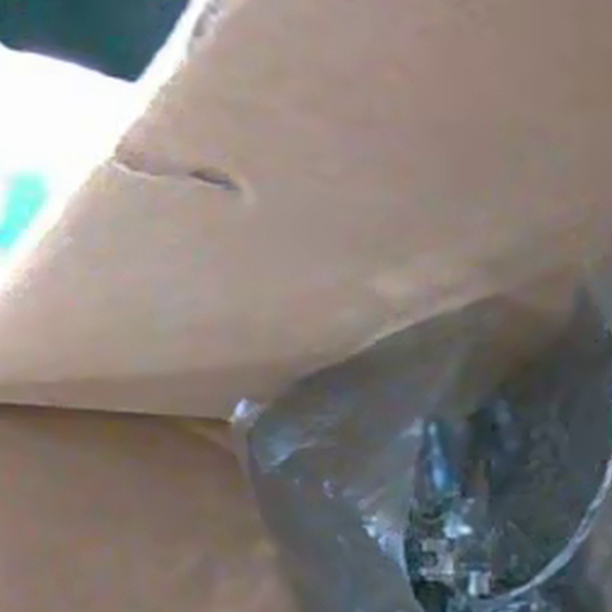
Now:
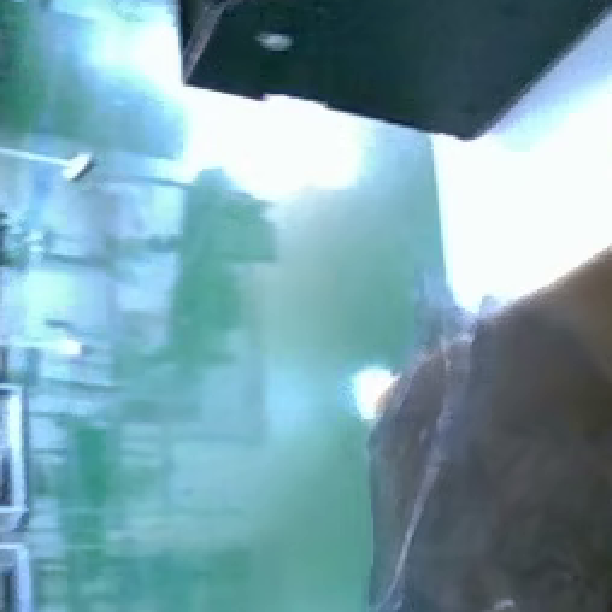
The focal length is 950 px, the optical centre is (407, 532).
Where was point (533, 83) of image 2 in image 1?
hidden
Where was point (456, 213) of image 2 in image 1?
hidden
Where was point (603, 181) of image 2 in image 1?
hidden
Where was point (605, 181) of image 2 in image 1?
hidden
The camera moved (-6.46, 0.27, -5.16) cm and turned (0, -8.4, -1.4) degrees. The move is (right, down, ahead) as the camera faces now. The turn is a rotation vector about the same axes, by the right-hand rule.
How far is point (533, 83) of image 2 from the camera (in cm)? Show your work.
Match in image 1: hidden, so can't triangulate
Depth ≈ 46.1 cm
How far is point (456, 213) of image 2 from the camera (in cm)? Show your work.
Match in image 1: hidden, so can't triangulate
Depth ≈ 52.2 cm
